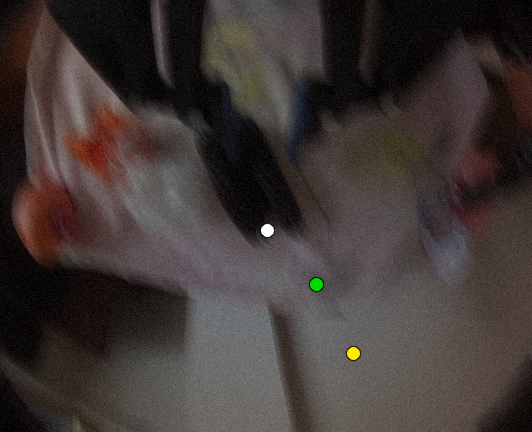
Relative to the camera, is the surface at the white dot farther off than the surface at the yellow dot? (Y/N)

N

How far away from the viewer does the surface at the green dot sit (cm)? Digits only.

26.1

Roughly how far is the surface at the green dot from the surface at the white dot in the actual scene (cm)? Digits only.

14.5

